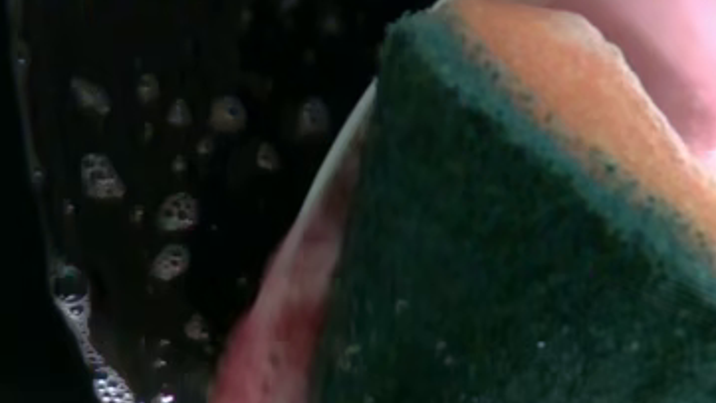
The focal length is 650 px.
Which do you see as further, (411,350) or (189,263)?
(189,263)

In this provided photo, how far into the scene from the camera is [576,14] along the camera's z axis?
89mm

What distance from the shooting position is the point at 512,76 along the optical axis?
7.9 cm

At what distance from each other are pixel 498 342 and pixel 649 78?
0.04m

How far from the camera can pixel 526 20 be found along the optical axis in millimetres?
85

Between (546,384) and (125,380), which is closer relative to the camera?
(546,384)

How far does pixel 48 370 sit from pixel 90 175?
35 millimetres

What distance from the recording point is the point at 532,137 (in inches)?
2.96

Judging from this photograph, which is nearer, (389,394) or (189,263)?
(389,394)

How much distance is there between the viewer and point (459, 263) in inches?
2.97

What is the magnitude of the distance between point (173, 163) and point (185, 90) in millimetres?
11

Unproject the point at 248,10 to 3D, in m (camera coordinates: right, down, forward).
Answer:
(-0.016, -0.027, 0.095)

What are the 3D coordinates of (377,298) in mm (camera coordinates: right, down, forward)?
(2, 12, 77)

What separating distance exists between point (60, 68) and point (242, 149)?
0.095ft

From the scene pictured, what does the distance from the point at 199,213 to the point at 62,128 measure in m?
0.02

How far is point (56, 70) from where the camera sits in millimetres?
95

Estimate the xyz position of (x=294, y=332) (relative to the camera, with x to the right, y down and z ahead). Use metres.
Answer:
(-0.009, 0.019, 0.090)

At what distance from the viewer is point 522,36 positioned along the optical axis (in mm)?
83

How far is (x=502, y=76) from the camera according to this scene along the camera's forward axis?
0.257ft

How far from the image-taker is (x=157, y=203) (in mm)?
100
